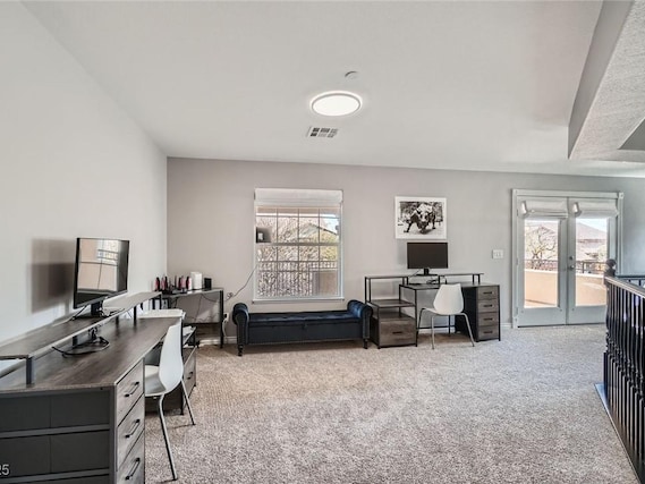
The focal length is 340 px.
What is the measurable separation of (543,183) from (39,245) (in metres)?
6.52

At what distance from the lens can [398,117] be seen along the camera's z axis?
3165mm

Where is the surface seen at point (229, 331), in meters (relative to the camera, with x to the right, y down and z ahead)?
(-1.29, 1.24, 4.60)

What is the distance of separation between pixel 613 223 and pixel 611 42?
5.40 m

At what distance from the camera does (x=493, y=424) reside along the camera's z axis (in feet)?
8.40

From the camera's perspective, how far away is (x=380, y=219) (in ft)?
16.6

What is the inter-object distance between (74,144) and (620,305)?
13.5 ft

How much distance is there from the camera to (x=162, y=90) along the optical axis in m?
2.53

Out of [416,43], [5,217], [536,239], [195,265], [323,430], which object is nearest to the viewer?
[5,217]

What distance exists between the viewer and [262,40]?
197 centimetres

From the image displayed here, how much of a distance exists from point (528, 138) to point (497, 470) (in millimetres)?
3293

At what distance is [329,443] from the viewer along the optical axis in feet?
7.43

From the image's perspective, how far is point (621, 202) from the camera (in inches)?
231

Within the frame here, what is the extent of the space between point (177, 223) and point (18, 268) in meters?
2.92

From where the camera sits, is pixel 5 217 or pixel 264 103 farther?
pixel 264 103

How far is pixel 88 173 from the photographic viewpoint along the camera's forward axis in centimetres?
228

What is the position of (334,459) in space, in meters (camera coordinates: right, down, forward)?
(0.07, 1.35, 2.10)

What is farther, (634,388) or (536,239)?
(536,239)

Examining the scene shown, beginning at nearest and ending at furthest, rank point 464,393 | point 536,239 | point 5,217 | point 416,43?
point 5,217 < point 416,43 < point 464,393 < point 536,239

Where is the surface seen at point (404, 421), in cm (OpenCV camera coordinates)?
(61, 136, 259)

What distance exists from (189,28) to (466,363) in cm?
407

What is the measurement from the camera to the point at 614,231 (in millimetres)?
5839

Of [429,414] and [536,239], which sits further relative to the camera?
[536,239]
